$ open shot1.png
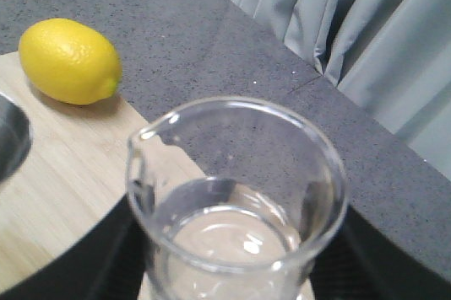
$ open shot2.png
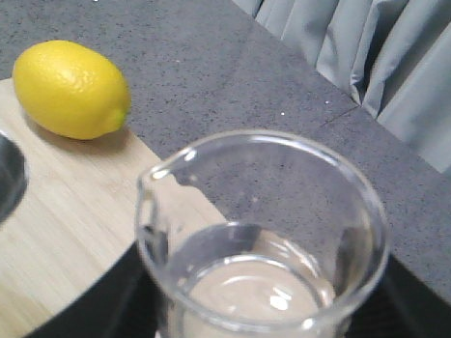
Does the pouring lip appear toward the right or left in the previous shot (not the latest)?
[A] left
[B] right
B

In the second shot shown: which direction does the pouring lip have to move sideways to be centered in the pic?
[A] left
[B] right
A

